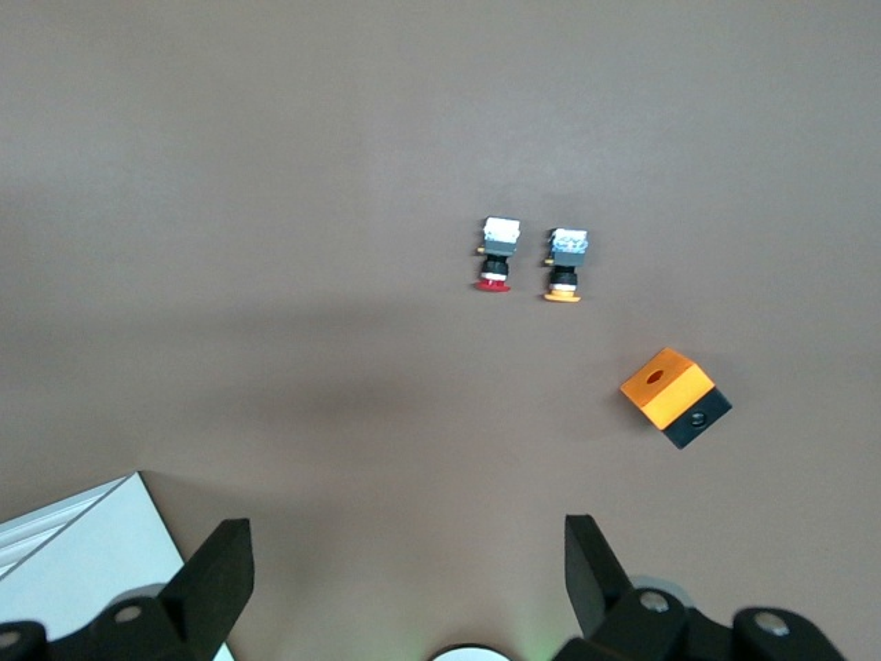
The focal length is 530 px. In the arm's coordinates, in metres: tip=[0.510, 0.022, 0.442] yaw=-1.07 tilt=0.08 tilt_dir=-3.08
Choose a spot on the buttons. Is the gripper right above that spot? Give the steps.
Buttons: at (496, 255)
Where the gripper would land: (443, 311)
Offset right in the image ≈ 0.056 m
Offset up in the image ≈ 0.063 m
Image right, in the arm's axes = (cos(yaw), sin(yaw)) = (cos(-1.07), sin(-1.07)) = (0.480, -0.877)
Image up, in the arm's axes = (-sin(yaw), cos(yaw)) = (0.877, 0.480)
Move = offset right × image right + offset up × image up = 0.056 × (0.480, -0.877) + 0.063 × (0.877, 0.480) = (0.082, -0.019) m
Target = tip + move = (0.510, 0.022) + (0.082, -0.019) = (0.592, 0.003) m
Distance to move = √(0.082² + (-0.019)²) = 0.084 m
Lined up (within 0.02 m)? 0.084 ≥ 0.02, so no
